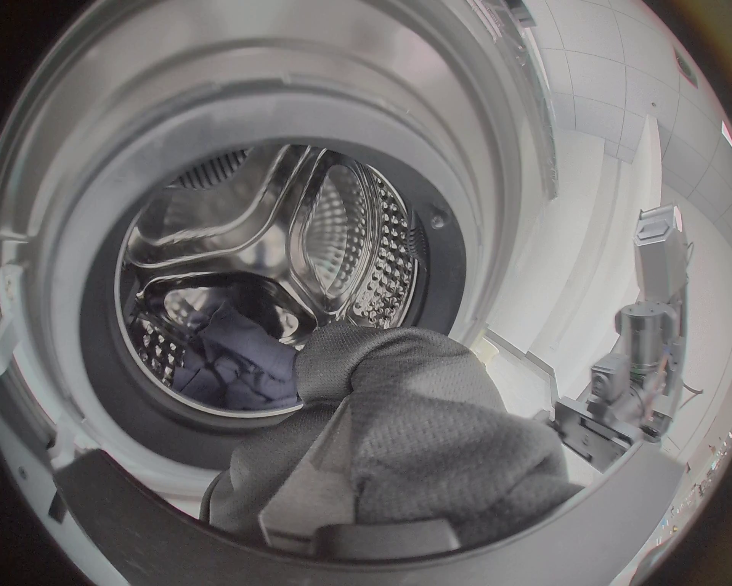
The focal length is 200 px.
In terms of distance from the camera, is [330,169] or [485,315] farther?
[330,169]

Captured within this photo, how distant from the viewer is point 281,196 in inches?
11.56

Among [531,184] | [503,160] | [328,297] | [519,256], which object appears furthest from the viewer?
[328,297]

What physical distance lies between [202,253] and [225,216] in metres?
0.07

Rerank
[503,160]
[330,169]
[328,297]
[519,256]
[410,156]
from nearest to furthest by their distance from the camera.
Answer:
[410,156] → [503,160] → [519,256] → [330,169] → [328,297]

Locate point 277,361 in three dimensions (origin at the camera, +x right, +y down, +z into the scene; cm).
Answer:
(-12.5, 9.8, 25.9)

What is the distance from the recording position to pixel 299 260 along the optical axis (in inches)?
14.29

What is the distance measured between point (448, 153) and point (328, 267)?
351 mm

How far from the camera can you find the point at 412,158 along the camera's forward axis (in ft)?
0.25

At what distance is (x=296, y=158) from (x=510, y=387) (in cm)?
180.3

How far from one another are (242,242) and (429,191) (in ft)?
1.00

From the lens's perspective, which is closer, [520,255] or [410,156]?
[410,156]

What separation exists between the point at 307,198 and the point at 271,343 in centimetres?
24.7

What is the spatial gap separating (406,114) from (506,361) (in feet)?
7.41

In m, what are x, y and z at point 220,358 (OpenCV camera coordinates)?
(-0.217, 0.098, 0.247)

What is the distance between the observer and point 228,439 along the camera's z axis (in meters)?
0.16

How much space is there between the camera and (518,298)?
6.321 feet

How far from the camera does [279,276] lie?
1.156 ft

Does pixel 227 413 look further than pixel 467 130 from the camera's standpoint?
Yes

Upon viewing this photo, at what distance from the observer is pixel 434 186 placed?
0.302 ft

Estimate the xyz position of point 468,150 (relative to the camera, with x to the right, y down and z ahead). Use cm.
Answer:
(6.5, -9.0, 10.0)

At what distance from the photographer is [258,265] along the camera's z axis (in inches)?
12.60

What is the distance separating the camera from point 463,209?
0.11 meters
